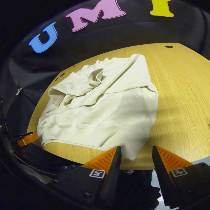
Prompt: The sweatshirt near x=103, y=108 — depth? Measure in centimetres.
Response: Roughly 22.2 cm.

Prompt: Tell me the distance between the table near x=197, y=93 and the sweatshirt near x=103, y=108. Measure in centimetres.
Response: Roughly 24.0 cm.

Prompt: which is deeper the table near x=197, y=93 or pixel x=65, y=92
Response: Farther: pixel x=65, y=92

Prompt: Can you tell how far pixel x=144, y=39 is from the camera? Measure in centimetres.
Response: 47.7 cm, roughly.

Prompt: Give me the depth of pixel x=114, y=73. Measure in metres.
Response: It's 0.306 m away.

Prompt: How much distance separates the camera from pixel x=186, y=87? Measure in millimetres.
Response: The camera is 167 mm from pixel x=186, y=87.

